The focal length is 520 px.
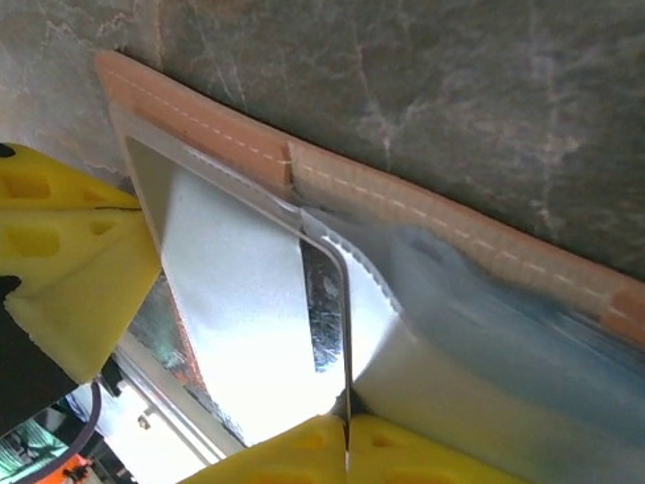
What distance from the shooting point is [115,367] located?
0.341 meters

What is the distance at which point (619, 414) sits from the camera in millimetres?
51

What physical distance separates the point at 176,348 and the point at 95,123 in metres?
0.101

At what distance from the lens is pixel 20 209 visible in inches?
4.41

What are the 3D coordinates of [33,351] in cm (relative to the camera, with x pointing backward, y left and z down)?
(-10.7, 5.9, 2.2)

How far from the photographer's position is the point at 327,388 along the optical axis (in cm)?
9.6

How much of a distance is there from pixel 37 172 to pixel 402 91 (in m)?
0.100

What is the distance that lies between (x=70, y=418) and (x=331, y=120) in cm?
83.9

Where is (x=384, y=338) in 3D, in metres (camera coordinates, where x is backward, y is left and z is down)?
(-0.073, -0.009, 0.014)

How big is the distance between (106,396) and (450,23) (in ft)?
1.578

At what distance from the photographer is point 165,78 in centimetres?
9.0

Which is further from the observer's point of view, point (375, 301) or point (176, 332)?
point (176, 332)

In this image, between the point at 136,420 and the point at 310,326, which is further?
the point at 136,420

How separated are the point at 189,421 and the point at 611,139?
0.834 feet

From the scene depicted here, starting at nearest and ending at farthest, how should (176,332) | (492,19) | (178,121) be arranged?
1. (492,19)
2. (178,121)
3. (176,332)

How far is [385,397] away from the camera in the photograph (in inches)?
3.15

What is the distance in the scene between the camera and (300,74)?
0.068m

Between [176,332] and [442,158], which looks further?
[176,332]

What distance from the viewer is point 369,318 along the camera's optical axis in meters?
0.073

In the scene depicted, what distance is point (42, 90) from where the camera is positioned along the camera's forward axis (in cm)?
14.9

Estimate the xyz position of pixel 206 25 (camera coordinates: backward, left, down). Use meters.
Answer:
(-0.077, 0.017, -0.032)

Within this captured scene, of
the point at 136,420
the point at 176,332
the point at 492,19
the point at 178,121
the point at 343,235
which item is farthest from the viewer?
the point at 136,420

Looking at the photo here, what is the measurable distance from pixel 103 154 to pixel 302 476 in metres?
0.105
